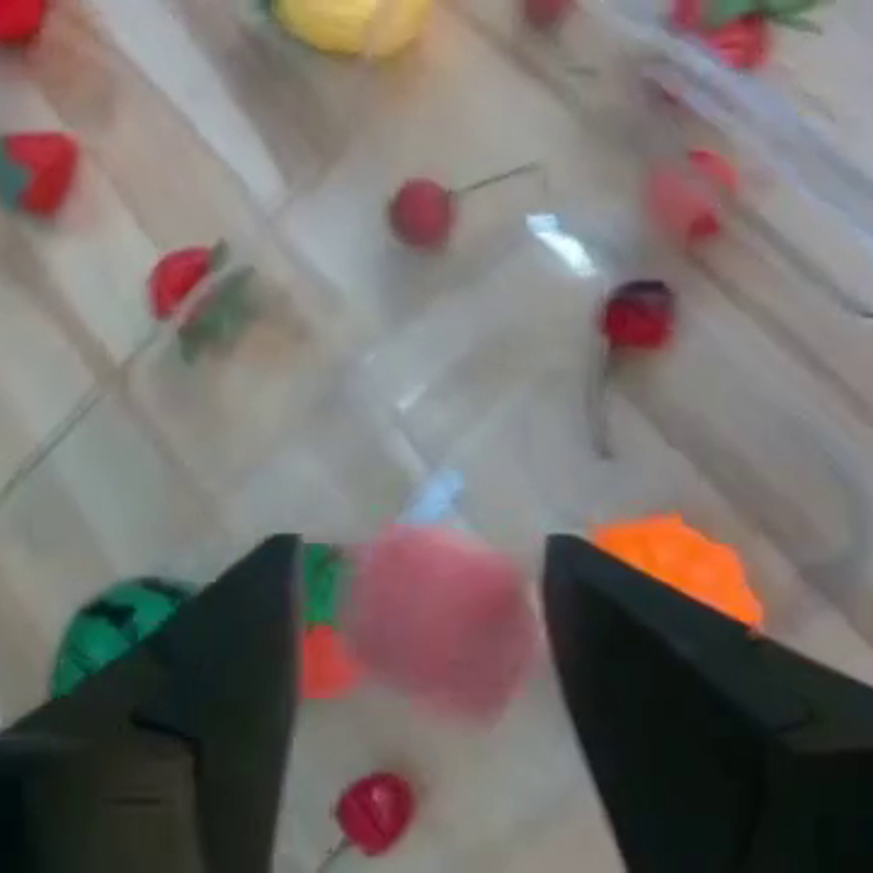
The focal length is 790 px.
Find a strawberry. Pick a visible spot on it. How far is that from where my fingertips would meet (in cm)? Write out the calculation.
Where the fingertips would meet: at (441, 567), depth ≈ 10.9 cm
Strawberry: at (35, 158), depth ≈ 32.1 cm
Ahead = object depth - fingertip depth = 32.1 - 10.9 = 21.2 cm
Right of the fingertips ≈ -14.6 cm
Down from the fingertips ≈ -13.2 cm
Total distance = sqrt(ahead^2 + right^2 + down^2) = sqrt(21.2^2 + (-14.6)^2 + (-13.2)^2) = 28.9 cm
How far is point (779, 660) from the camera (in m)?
0.069
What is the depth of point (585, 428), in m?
0.243
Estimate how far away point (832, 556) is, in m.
0.213
